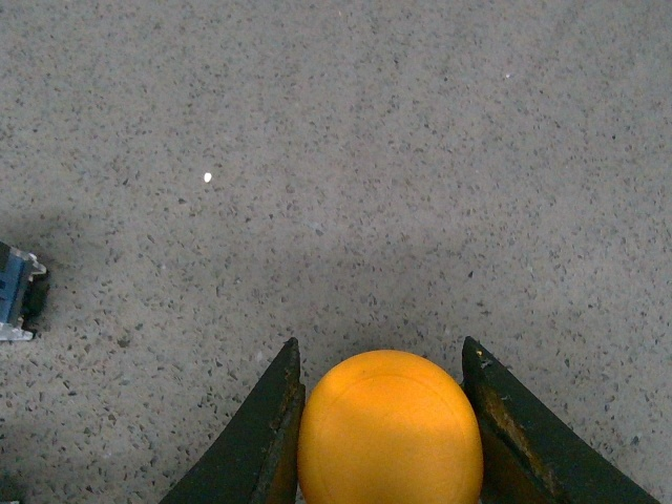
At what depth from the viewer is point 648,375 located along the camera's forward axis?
0.171 m

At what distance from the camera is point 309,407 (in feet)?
0.269

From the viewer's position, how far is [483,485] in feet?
0.262

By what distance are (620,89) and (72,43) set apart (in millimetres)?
309

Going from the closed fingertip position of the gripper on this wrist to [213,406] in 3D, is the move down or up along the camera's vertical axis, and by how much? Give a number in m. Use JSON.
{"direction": "down", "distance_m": 0.033}

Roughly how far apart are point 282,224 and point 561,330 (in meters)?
0.128

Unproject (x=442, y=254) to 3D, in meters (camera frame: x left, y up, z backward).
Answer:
(-0.048, 0.002, -0.188)

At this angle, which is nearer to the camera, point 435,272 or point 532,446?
point 532,446

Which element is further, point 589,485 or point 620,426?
point 620,426

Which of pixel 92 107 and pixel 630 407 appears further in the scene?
pixel 92 107

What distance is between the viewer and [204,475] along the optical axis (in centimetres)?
6.1

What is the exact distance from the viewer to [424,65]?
23.9cm

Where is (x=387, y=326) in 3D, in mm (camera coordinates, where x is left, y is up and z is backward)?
(-21, -28, -172)

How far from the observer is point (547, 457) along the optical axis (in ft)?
0.208

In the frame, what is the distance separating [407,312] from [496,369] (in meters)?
0.091

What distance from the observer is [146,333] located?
16.2 cm

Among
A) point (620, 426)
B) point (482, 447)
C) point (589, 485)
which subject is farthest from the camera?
point (620, 426)

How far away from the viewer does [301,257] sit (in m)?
0.182

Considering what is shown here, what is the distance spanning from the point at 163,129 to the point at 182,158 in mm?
20

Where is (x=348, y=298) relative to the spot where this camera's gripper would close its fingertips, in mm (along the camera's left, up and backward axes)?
(4, 4, -74)

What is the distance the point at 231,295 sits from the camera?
17.2 cm

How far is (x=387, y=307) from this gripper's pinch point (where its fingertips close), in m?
0.075

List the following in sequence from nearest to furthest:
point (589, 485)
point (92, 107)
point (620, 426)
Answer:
1. point (589, 485)
2. point (620, 426)
3. point (92, 107)

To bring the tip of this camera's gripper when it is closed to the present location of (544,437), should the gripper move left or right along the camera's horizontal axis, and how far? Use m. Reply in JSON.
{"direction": "right", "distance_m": 0.025}

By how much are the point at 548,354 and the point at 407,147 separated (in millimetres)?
116

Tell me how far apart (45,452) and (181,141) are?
0.139 m

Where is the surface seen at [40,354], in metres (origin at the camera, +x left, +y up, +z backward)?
(0.110, -0.036, -0.155)
